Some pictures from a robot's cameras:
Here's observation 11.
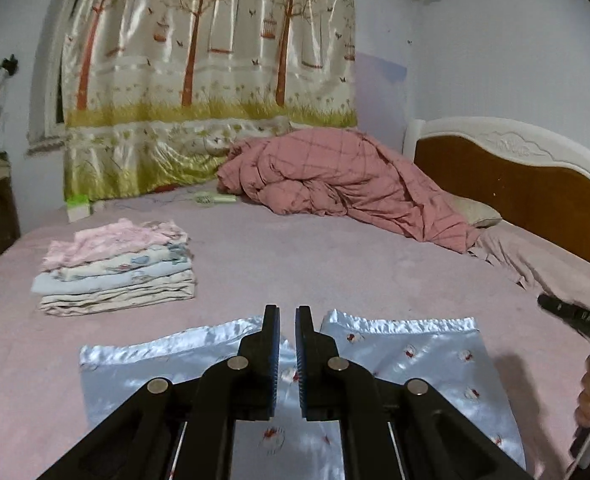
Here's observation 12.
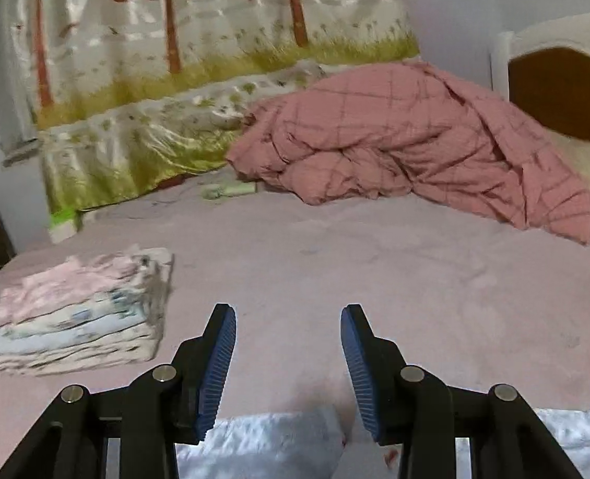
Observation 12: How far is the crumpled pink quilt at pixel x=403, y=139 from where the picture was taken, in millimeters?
707 mm
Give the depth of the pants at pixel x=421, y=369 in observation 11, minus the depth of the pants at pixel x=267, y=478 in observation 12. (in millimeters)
68 mm
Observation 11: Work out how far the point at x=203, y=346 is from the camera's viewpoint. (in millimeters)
333 mm
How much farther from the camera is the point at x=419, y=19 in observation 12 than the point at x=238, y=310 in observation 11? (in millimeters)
511 mm
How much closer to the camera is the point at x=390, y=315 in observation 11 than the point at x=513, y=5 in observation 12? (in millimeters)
393 mm
